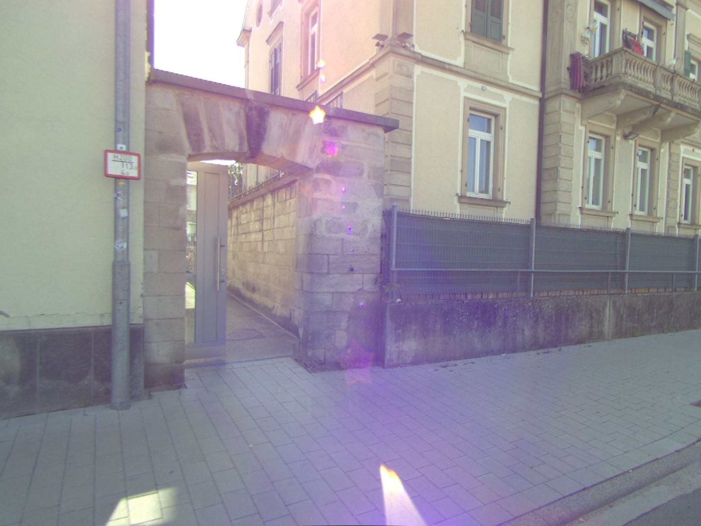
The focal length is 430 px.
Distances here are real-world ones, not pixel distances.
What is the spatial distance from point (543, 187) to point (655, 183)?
510 centimetres

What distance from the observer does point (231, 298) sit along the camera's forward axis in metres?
9.67

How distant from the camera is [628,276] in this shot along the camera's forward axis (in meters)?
7.90

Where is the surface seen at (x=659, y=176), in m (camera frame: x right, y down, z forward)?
(9.76, -2.63, 13.55)

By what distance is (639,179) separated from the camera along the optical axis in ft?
44.4

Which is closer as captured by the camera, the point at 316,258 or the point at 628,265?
the point at 316,258

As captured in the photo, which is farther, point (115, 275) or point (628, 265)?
point (628, 265)

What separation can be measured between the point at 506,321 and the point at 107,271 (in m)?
4.94

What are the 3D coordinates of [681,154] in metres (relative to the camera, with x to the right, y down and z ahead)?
(11.65, -3.65, 15.07)

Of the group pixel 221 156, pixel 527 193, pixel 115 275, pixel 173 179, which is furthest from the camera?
pixel 527 193

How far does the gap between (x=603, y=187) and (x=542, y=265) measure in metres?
7.18

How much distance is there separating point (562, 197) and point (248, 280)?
8.11 m

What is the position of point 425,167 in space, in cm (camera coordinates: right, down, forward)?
(165, -203, 956)

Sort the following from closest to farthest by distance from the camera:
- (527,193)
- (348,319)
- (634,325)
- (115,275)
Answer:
(115,275) < (348,319) < (634,325) < (527,193)

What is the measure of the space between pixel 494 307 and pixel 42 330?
16.6 feet

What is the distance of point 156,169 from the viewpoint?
399cm

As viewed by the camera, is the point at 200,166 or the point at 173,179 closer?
the point at 173,179

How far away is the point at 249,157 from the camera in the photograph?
4.71 meters

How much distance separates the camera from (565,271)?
6.93 metres

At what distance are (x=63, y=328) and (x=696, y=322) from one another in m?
10.9

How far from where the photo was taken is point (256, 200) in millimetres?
8459

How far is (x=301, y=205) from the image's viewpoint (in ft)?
15.9

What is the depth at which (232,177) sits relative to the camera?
11471 mm
